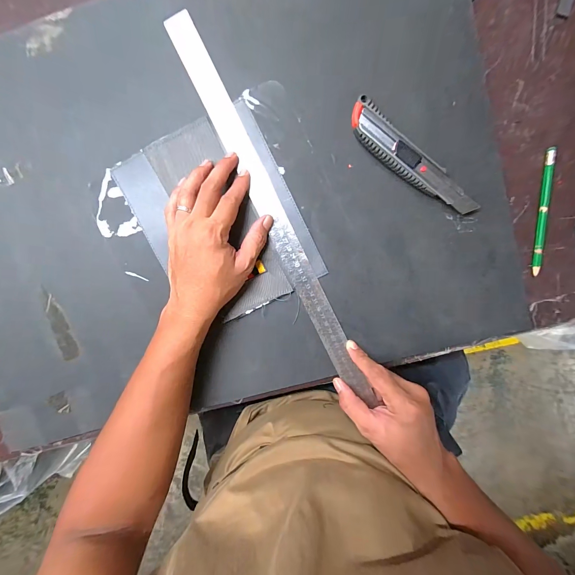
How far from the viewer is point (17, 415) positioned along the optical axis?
1.225 feet

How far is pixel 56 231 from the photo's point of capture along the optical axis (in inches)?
13.29

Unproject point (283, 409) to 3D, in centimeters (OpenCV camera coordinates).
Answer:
(-0.6, 18.0, 42.0)

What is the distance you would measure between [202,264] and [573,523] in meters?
1.89

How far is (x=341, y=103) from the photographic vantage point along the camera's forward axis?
1.018 ft

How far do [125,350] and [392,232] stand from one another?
36.1cm

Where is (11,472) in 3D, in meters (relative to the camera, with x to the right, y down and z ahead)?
(-0.763, 0.512, 0.785)

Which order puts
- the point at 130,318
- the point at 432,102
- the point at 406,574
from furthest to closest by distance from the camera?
the point at 130,318 > the point at 432,102 > the point at 406,574

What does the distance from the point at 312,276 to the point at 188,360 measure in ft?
0.55

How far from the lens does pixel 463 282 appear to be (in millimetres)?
335

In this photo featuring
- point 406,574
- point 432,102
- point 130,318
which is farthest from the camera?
point 130,318

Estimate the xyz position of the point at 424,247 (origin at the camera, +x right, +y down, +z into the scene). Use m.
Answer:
(0.160, -0.047, 0.331)

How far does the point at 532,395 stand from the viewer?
44.27 inches

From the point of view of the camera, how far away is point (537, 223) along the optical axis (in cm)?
31.9

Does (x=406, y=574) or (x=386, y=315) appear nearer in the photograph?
(x=406, y=574)

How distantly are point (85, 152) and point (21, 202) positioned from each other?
99mm

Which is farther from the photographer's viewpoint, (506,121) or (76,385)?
(76,385)

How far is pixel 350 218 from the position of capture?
1.071 feet

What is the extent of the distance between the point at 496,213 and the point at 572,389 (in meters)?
1.30

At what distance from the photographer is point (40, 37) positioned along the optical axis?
317 mm

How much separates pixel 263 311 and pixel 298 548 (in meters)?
0.21

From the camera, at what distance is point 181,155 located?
32.6 centimetres
